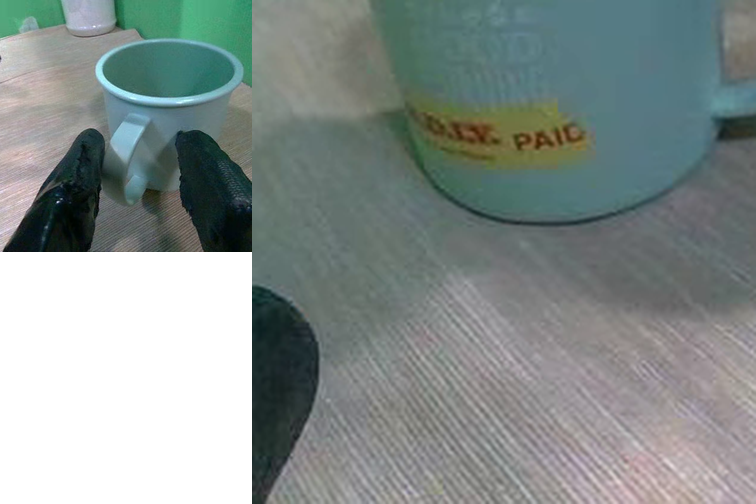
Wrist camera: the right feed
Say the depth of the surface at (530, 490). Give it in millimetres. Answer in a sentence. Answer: Along the camera's viewing axis, the surface at (530, 490) is 177 millimetres out.
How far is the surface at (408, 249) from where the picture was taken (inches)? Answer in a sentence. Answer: The camera sees the surface at (408, 249) at a depth of 9.0 inches.
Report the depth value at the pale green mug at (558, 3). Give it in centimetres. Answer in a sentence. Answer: The estimated depth of the pale green mug at (558, 3) from the camera is 18.4 centimetres.
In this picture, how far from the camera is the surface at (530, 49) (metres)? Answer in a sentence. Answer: The camera is separated from the surface at (530, 49) by 0.191 metres.
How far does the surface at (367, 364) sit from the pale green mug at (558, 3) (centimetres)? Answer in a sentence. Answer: A string stretched from the pale green mug at (558, 3) to the surface at (367, 364) would measure 8.4 centimetres.
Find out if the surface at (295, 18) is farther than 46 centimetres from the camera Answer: no
